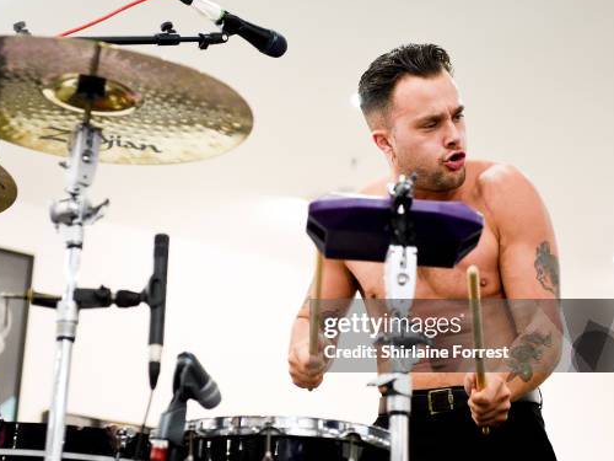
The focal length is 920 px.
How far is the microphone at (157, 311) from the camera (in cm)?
176.7
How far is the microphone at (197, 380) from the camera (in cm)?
178.3
